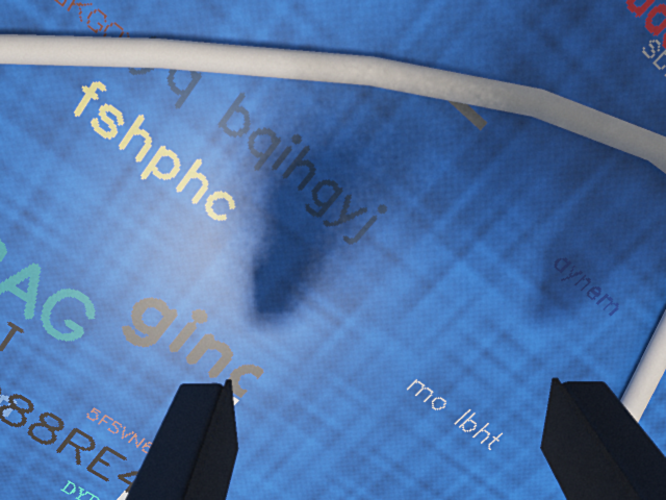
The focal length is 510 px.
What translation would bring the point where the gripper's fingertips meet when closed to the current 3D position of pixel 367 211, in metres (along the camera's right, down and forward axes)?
(-0.003, -0.044, 0.022)

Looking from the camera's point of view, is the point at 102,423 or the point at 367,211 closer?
the point at 367,211

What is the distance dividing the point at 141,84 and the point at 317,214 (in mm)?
51

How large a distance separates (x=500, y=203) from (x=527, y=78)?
0.097 feet

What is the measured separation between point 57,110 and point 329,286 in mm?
78

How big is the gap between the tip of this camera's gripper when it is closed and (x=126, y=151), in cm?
8.6

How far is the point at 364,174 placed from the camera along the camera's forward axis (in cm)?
12.4

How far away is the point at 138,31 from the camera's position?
113mm

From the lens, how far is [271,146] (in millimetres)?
122

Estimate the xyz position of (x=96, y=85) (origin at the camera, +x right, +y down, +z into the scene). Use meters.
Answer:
(-0.055, -0.038, 0.117)

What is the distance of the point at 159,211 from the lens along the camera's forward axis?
0.127 meters

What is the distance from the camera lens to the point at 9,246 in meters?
0.130

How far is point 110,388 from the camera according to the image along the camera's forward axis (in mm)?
144

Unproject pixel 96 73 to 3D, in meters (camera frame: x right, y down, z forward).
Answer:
(-0.054, -0.040, 0.116)

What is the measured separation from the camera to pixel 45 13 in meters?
0.112

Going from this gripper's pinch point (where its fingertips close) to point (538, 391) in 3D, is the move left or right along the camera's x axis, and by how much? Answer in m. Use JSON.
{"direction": "right", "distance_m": 0.047}

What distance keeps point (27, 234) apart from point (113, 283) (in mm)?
24

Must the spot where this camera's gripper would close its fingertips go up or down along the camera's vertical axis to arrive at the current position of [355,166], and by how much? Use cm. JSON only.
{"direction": "up", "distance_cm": 5.4}

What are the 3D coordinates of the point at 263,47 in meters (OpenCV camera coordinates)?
(-0.016, -0.046, 0.115)

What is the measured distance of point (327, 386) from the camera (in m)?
0.144

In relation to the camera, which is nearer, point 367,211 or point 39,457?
point 367,211

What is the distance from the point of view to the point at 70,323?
13.8cm

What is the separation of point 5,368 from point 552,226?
15.3 centimetres

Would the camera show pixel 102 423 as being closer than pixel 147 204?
No

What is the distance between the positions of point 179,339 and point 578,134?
115 mm
